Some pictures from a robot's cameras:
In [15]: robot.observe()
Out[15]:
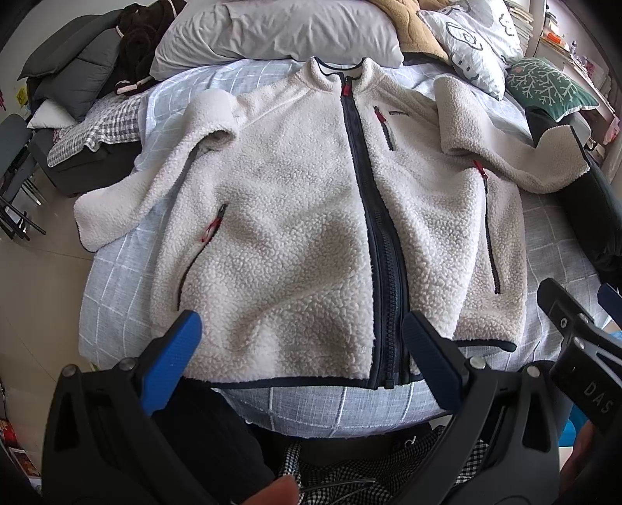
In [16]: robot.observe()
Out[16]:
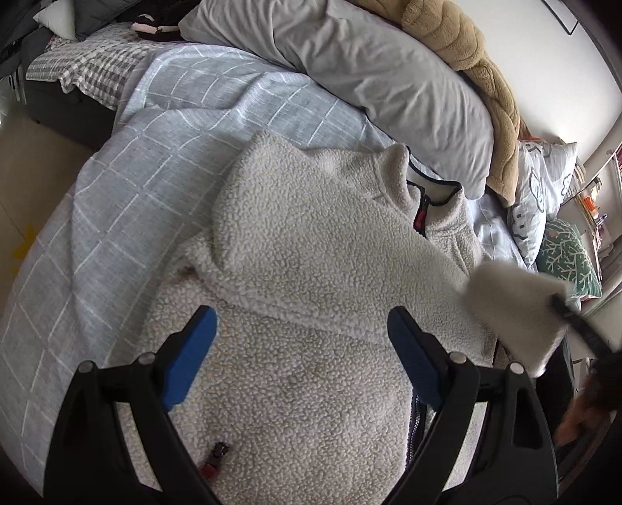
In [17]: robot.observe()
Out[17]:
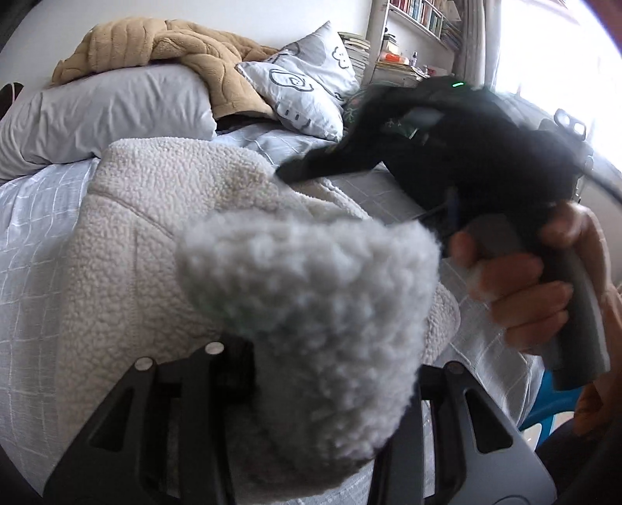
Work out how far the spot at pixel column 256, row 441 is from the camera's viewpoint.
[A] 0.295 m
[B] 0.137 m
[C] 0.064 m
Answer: [C] 0.064 m
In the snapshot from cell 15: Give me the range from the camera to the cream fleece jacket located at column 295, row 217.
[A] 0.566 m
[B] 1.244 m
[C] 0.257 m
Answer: [C] 0.257 m
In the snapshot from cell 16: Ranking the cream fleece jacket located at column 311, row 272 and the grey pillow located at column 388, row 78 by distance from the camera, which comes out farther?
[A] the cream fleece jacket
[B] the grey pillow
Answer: [B] the grey pillow
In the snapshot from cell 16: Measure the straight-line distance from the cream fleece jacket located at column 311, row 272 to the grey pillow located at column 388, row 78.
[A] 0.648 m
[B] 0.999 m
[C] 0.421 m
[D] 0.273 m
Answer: [C] 0.421 m
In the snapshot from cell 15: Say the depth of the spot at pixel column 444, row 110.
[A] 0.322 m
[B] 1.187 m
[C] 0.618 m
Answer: [A] 0.322 m
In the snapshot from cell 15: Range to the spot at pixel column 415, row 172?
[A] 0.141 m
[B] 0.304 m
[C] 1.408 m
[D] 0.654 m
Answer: [B] 0.304 m
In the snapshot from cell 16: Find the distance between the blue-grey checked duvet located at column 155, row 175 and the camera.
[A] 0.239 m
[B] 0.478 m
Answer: [A] 0.239 m
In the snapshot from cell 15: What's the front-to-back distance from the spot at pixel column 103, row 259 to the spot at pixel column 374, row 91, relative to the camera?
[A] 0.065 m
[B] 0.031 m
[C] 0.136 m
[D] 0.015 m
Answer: [C] 0.136 m
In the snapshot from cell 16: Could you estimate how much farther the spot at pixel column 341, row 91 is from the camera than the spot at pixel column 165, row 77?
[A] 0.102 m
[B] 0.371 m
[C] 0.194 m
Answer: [A] 0.102 m
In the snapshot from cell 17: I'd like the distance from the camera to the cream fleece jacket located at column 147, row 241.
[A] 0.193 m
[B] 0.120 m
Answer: [B] 0.120 m
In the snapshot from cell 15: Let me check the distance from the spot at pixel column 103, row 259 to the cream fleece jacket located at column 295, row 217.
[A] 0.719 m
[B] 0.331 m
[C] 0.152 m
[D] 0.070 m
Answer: [B] 0.331 m
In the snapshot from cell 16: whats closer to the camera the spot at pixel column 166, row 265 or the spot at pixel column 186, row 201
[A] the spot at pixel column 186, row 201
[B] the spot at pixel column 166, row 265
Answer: [B] the spot at pixel column 166, row 265
